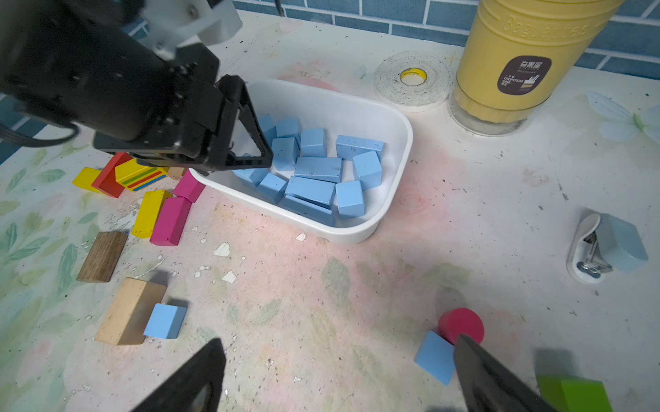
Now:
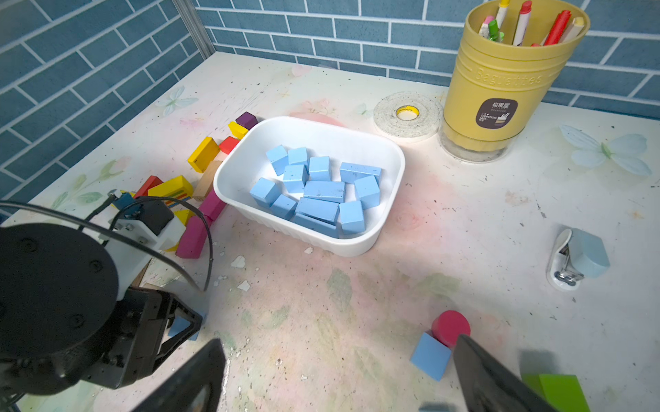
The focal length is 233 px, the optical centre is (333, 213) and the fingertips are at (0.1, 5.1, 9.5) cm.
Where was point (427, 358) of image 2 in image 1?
[433, 358]
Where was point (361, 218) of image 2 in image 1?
[361, 200]
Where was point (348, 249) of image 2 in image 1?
[346, 237]
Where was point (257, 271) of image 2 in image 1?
[244, 260]
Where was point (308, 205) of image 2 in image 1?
[300, 185]
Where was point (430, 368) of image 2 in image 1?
[437, 370]
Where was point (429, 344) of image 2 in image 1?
[435, 344]
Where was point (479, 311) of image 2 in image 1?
[491, 306]
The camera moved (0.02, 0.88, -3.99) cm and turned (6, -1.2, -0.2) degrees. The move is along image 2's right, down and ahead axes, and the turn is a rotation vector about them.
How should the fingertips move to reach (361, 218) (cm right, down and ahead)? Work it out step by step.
In image 1: (361, 200)
Lens distortion: small
Without the rotation = (361, 200) rotated by (-6, 1.2, 0.2) degrees = (366, 225)
Parallax in y = 225 − 218 = 7 px, too small to triangulate
Depth ≈ 30.3 cm
Right of the camera = (x − centre x) × depth / focal length = (361 − 333) × 30.3 / 233 = 3.6 cm
Down from the camera = (y − centre y) × depth / focal length = (218 − 213) × 30.3 / 233 = 0.7 cm
Offset = (right, down, depth) − fingertips = (3.6, 0.7, 30.3) − (0.1, 5.1, 9.5) = (3.5, -4.4, 20.8) cm
Would the fingertips close on that exact spot? no
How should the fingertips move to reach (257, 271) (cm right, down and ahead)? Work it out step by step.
In image 1: (244, 260)
Lens distortion: small, but non-square pixels can throw off triangulation
Depth ≈ 32.0 cm
Right of the camera ≈ -10.4 cm
Down from the camera ≈ 7.4 cm
Offset = (right, down, depth) − fingertips = (-10.4, 7.4, 32.0) − (0.1, 5.1, 9.5) = (-10.5, 2.3, 22.5) cm
Would the fingertips close on that exact spot? no
